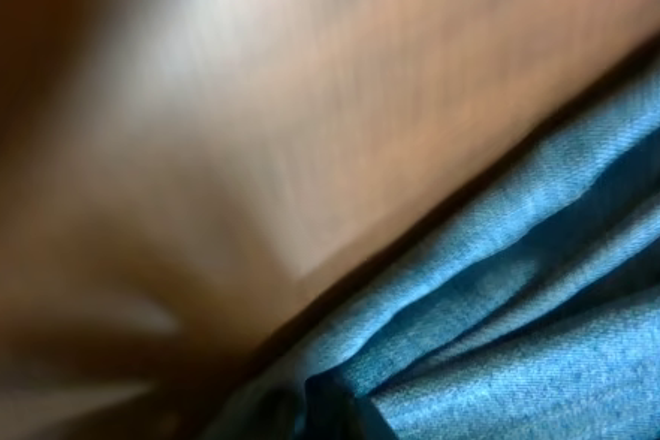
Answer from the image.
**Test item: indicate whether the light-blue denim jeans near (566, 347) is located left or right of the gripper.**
Right.

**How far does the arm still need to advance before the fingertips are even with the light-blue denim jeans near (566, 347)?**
1.7 cm.

